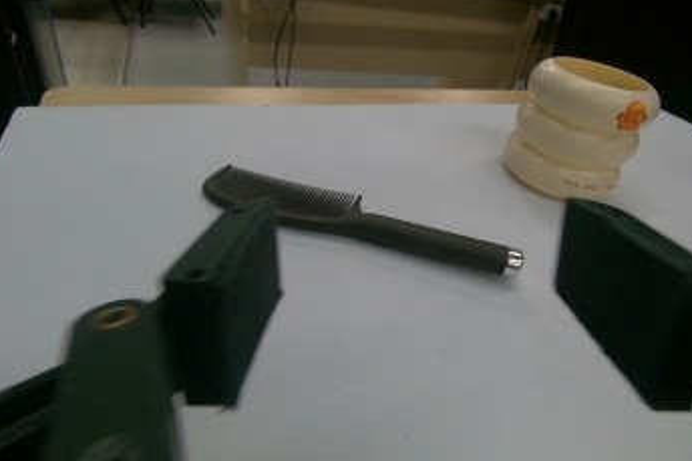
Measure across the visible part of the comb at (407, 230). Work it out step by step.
Actual size ≈ 21.6 cm
Opposite edges: (206, 182), (523, 259)
Size in the image = √((523 − 206)² + (259 − 182)²) = 326 px
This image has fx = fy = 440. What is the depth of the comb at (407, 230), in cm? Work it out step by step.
Depth = focal length × actual size ÷ size in the image = 440 × 21.6 ÷ 326 = 29.2 cm
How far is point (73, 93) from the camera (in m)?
0.430
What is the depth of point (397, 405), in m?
0.197
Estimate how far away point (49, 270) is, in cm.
22.4
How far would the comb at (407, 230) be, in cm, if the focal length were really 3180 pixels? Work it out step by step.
Depth = focal length × actual size ÷ size in the image = 3180 × 21.6 ÷ 326 = 210.7 cm
